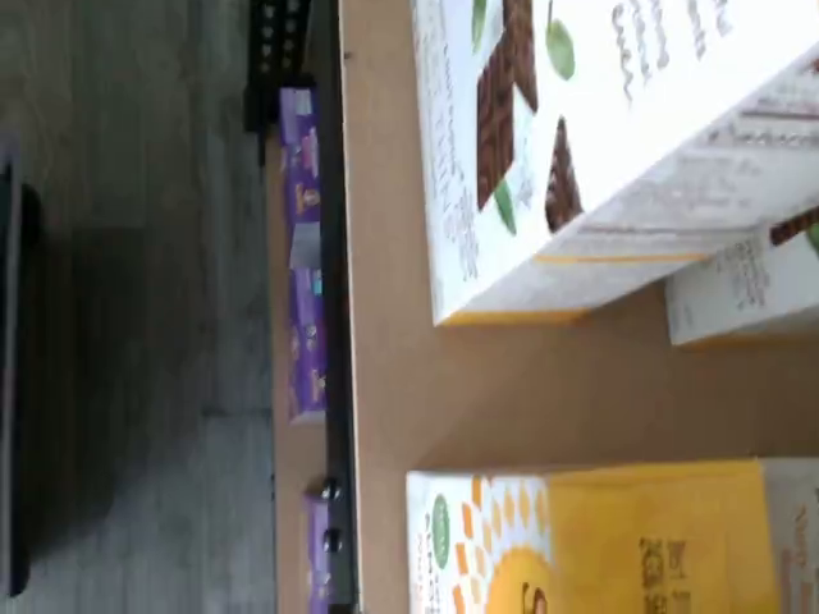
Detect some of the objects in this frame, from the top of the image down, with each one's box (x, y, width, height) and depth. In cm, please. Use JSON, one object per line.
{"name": "yellow and white box", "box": [411, 0, 408, 324], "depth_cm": 15.4}
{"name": "purple box", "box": [280, 88, 40, 179], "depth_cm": 76.3}
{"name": "white cardboard box", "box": [667, 207, 152, 138], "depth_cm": 24.5}
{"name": "purple box", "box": [289, 269, 37, 152], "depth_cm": 72.7}
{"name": "yellow and white box", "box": [407, 459, 412, 155], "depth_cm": 14.1}
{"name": "purple box", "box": [306, 498, 25, 116], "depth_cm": 69.8}

